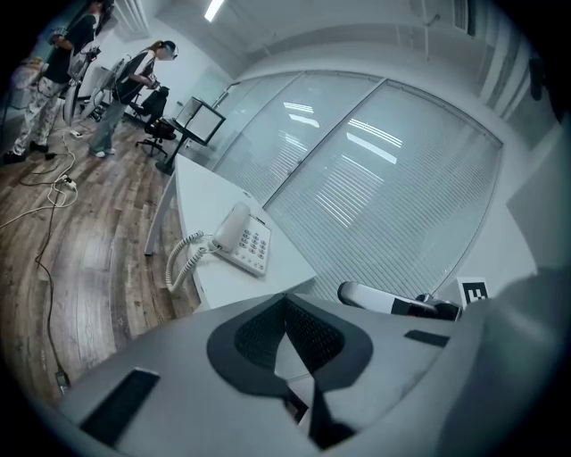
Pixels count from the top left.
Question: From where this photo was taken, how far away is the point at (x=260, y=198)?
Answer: 1035 millimetres.

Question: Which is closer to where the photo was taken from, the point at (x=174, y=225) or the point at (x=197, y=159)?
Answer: The point at (x=174, y=225).

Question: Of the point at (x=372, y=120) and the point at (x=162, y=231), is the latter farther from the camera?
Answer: Yes.

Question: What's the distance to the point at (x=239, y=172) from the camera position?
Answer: 1261 millimetres.

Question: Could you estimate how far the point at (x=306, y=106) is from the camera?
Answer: 1023 millimetres.

